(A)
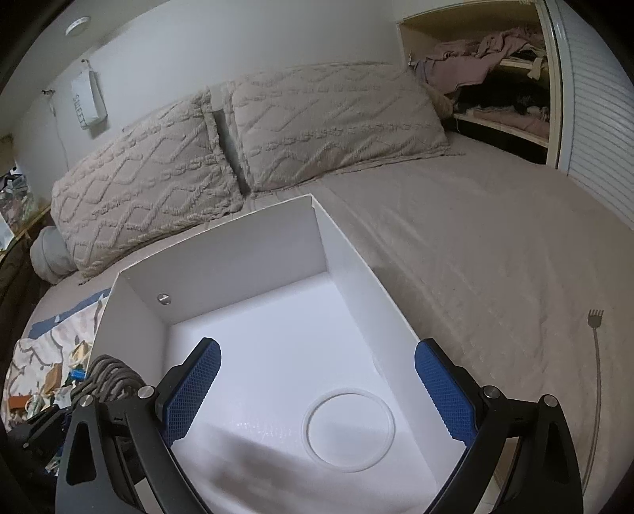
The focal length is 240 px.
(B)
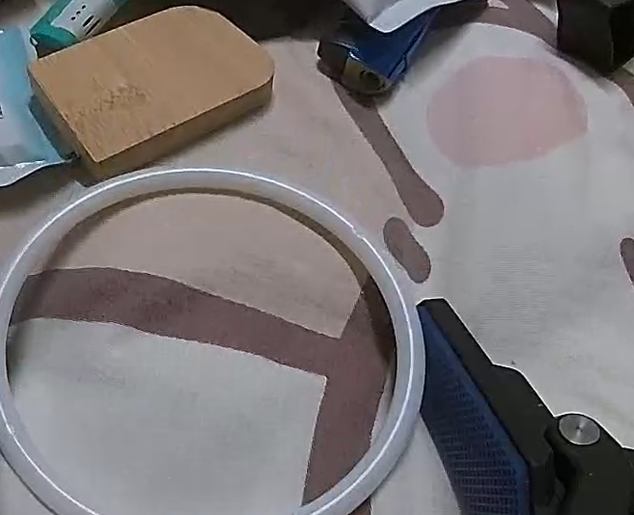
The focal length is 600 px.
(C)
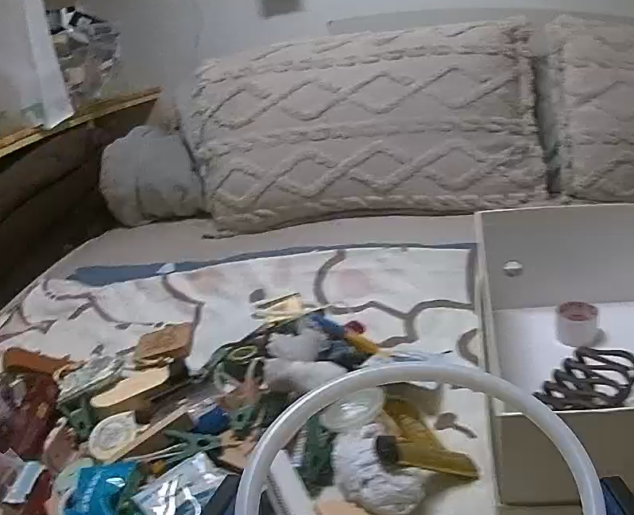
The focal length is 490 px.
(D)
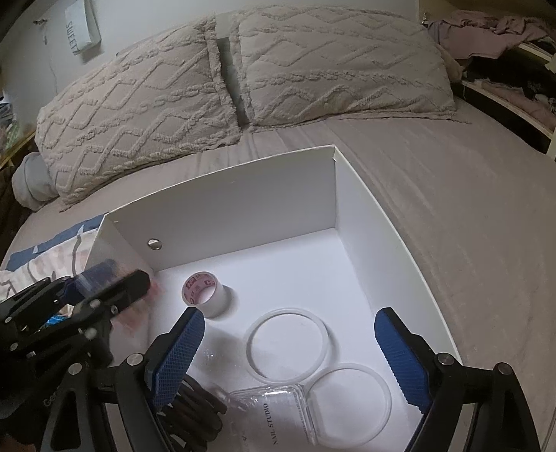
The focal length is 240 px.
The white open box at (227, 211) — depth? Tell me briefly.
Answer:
Looks like 246 mm.
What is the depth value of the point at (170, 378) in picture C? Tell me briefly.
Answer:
That's 483 mm.
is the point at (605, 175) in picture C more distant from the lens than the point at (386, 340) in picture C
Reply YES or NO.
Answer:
YES
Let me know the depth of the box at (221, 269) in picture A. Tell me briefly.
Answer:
I'd say 283 mm.
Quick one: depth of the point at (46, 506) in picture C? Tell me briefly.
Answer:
The point at (46, 506) in picture C sits about 345 mm away.
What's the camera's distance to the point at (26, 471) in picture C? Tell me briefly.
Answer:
379 mm or so.
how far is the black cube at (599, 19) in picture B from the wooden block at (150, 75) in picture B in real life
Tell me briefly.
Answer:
Straight line: 124 mm.
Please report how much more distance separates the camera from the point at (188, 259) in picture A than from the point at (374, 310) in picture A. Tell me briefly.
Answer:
Around 81 mm deeper.
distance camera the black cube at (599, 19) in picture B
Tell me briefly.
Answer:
Somewhere near 146 mm.
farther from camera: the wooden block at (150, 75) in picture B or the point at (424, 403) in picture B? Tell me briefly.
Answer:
The wooden block at (150, 75) in picture B is deeper.
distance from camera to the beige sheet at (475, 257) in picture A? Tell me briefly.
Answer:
Around 307 mm.
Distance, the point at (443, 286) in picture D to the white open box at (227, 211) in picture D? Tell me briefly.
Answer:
My estimate is 259 mm.
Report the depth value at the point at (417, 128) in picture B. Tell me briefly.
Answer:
That's 140 mm.
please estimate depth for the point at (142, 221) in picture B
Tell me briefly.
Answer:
Its depth is about 115 mm.
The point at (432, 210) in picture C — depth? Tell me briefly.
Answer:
Around 878 mm.
